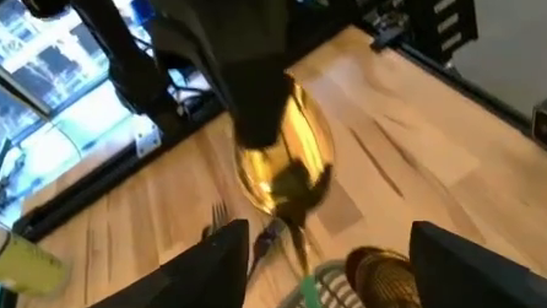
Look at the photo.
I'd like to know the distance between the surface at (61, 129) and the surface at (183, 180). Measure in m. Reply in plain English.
It comes to 2.91 metres.

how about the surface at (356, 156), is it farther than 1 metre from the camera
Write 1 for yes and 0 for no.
0

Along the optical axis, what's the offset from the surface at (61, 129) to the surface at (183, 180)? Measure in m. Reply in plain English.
My estimate is -2.49 metres.

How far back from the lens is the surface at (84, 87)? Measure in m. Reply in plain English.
Somewhere near 3.26 metres.

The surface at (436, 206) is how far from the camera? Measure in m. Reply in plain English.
Approximately 0.40 metres.

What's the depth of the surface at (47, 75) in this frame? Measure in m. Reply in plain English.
Its depth is about 3.12 metres.

